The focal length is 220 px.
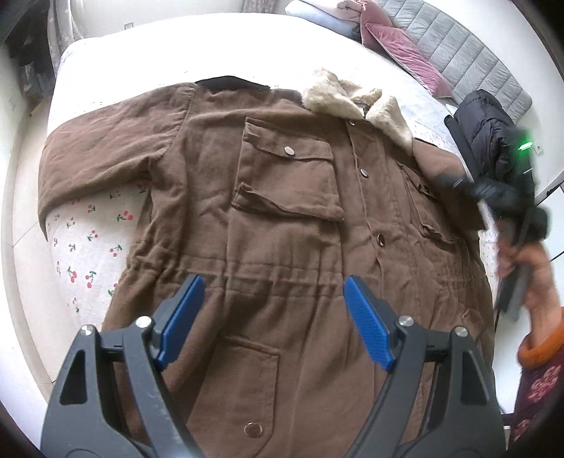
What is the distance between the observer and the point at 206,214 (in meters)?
0.18

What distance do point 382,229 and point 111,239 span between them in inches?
11.25

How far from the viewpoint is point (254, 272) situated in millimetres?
173

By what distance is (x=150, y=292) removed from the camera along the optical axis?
0.459 ft

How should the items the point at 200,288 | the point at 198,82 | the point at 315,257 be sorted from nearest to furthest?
1. the point at 200,288
2. the point at 315,257
3. the point at 198,82

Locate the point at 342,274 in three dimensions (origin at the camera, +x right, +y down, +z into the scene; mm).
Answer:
(64, 46, 192)

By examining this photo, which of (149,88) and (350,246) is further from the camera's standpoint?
(149,88)

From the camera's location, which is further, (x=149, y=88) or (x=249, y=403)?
(x=149, y=88)

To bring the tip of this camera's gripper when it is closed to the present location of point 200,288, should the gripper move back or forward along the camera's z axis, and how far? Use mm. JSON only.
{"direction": "back", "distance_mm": 23}

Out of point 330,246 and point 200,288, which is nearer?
point 200,288

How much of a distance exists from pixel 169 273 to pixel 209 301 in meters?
0.04

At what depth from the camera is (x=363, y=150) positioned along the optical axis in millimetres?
295

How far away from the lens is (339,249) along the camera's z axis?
0.20m

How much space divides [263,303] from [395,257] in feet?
0.50

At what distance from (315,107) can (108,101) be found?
0.36 metres

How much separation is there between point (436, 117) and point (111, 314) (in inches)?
40.34

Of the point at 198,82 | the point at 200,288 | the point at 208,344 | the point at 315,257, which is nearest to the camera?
the point at 200,288

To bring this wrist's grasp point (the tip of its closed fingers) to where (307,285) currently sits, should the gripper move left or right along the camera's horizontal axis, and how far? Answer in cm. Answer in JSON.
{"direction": "right", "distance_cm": 2.9}

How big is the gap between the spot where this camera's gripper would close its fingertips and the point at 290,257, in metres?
0.06

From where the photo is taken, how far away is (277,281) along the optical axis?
0.17 meters

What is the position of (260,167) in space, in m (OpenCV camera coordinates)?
(-0.014, -0.063, 0.228)

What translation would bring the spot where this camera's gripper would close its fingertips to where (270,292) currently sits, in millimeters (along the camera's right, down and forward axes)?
(-2, 19, 39)

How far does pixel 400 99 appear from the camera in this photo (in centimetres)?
53.5

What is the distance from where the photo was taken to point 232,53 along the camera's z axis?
425 mm

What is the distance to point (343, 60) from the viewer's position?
0.59m

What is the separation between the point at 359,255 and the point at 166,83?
0.43m

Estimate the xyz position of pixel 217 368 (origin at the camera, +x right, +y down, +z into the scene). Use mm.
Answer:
(-43, 109, 135)
